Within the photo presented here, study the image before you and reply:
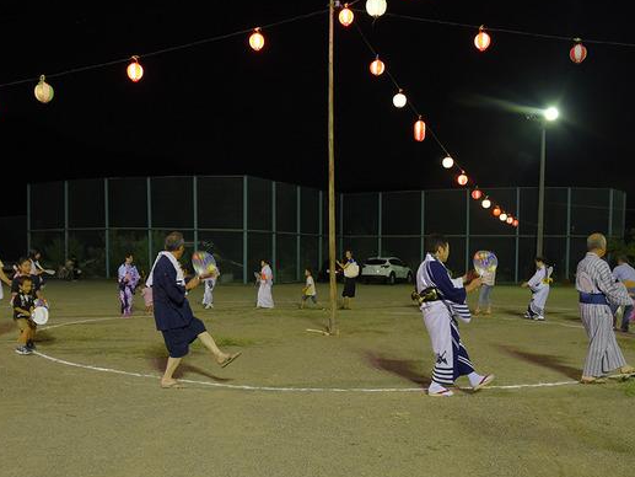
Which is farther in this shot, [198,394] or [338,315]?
[338,315]

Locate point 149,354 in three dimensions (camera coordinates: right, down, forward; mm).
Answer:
(-2821, 1951, 10345)

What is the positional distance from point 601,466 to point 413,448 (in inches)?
60.5

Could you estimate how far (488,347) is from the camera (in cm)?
1135

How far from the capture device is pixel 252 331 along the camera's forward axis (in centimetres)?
1348

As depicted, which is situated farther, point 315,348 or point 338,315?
point 338,315

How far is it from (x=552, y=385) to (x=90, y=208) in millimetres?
31411

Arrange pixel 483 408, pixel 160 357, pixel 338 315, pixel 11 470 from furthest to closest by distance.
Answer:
pixel 338 315 > pixel 160 357 > pixel 483 408 > pixel 11 470

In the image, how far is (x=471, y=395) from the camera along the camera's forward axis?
732 centimetres

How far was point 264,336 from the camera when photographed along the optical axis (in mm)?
12731

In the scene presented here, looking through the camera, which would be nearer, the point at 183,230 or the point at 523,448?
the point at 523,448

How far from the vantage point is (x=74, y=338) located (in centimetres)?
1222

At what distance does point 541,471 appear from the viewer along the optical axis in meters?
4.73

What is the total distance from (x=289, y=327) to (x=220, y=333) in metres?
1.81

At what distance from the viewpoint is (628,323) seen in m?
13.8

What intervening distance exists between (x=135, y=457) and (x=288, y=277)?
98.4 ft

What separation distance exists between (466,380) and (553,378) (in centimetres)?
131

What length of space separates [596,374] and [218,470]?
5.35 metres

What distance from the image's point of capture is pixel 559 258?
121ft

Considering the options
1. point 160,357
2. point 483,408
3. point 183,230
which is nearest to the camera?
point 483,408

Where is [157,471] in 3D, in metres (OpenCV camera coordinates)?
(-1.25, 1.82, 4.80)

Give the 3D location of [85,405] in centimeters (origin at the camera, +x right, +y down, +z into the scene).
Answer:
(-259, 186, 691)

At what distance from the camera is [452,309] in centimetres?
707
